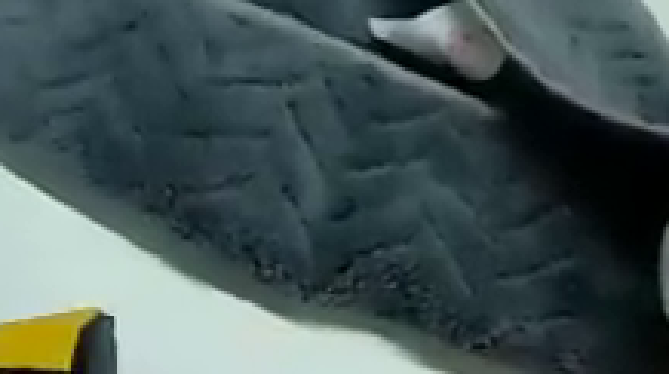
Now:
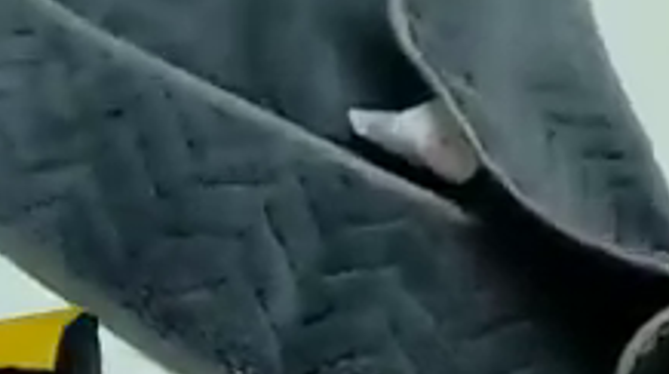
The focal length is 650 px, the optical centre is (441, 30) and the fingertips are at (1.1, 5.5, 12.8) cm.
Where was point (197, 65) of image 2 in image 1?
out of view
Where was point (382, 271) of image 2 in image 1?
[412, 164]
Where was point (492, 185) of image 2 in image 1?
[519, 75]
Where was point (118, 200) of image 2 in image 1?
[137, 106]
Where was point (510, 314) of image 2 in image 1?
[546, 202]
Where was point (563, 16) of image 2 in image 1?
out of view
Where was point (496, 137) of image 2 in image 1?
[519, 31]
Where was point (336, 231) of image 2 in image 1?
[363, 129]
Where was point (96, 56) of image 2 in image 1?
out of view
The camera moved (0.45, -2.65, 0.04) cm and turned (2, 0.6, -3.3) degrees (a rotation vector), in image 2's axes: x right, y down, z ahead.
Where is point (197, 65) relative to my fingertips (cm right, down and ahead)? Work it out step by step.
Match in image 1: out of view, so can't triangulate
Depth by eye ≈ 22.1 cm
Right of the camera ≈ -8.7 cm
Down from the camera ≈ 1.3 cm
From the fingertips = (right, down, depth) - fingertips = (-8.7, 1.3, 22.1) - (1.1, 5.5, 12.8) = (-9.8, -4.2, 9.3) cm
If I closed now, would that point be between the fingertips? no
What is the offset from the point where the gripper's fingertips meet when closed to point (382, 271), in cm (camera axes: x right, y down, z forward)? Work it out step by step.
Match in image 1: (412, 164)
Lens distortion: too large to triangulate
Depth by eye ≈ 17.8 cm
Right of the camera ≈ -1.7 cm
Down from the camera ≈ 7.0 cm
From the fingertips = (right, down, depth) - fingertips = (-1.7, 7.0, 17.8) - (1.1, 5.5, 12.8) = (-2.8, 1.5, 5.0) cm
If I closed now, would that point be between the fingertips? no
